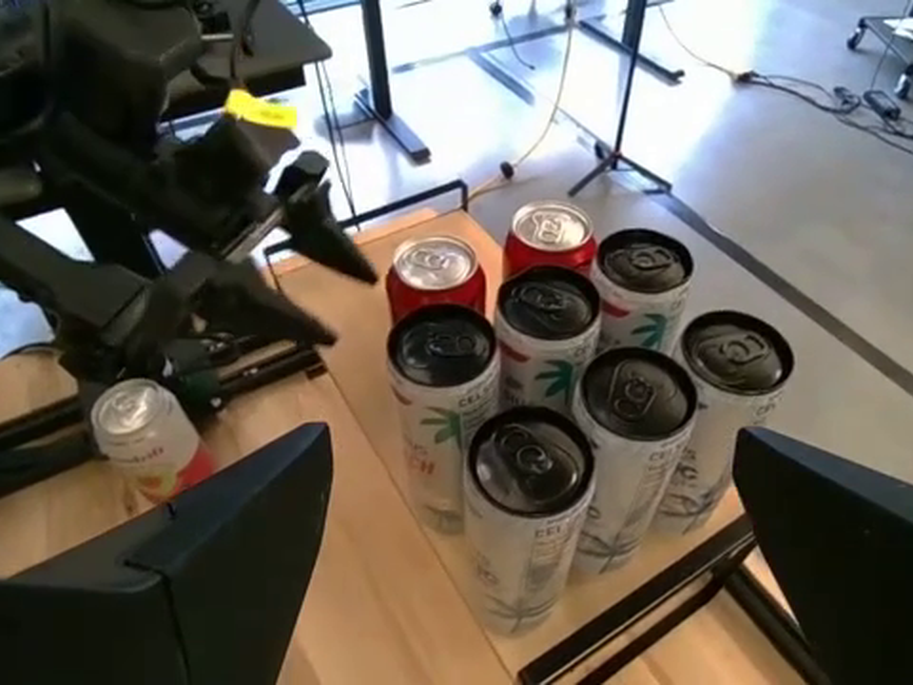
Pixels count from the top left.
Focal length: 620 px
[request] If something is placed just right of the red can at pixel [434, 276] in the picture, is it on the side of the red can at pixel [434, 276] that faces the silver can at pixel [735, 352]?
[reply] yes
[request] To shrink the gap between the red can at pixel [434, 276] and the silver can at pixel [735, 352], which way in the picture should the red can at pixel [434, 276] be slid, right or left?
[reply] right
